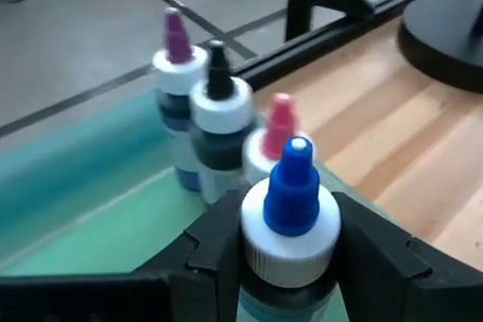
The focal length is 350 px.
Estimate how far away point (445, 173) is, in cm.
25.3
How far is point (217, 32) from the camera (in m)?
1.987
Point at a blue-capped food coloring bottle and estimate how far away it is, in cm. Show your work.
Pixel: (291, 217)
Edges: (244, 236), (336, 240)
Span in pixels = sqrt((336 - 244)^2 + (240 - 236)^2) = 92 px
Real span ≈ 2.3 cm
Depth = focal length * real span / span in pixels = 350 * 2.3 / 92 = 8.7 cm
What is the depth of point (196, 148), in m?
0.170
